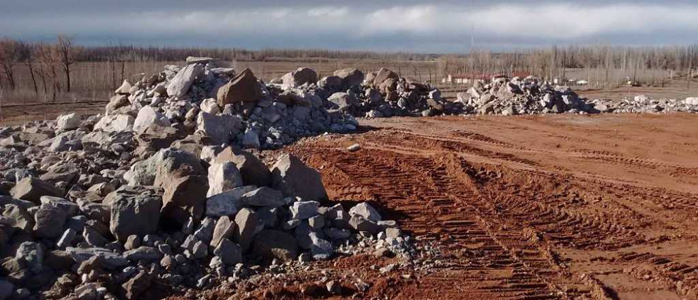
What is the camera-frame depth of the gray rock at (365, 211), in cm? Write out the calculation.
Edges: (349, 209), (381, 217)
True size across the view: about 40.4 cm
Size in pixels = sqrt((381 - 349)^2 + (217 - 209)^2) = 33 px
Focal length: about 610 px
Distance = focal length * true size / size in pixels = 610 * 40.4 / 33 = 746.8 cm
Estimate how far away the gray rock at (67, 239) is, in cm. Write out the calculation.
Edges: (73, 229), (60, 248)
True size across the view: about 23.3 cm
Size in pixels = sqrt((73 - 60)^2 + (248 - 229)^2) = 23 px
Distance = focal length * true size / size in pixels = 610 * 23.3 / 23 = 618.0 cm
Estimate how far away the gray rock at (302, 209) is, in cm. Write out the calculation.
Edges: (290, 209), (318, 208)
True size across the view: about 33.8 cm
Size in pixels = sqrt((318 - 290)^2 + (209 - 208)^2) = 28 px
Distance = focal length * true size / size in pixels = 610 * 33.8 / 28 = 736.4 cm
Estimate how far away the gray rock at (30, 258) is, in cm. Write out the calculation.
Edges: (32, 241), (32, 271)
True size across the view: about 28.6 cm
Size in pixels = 271 - 241 = 30 px
Distance = focal length * true size / size in pixels = 610 * 28.6 / 30 = 581.5 cm
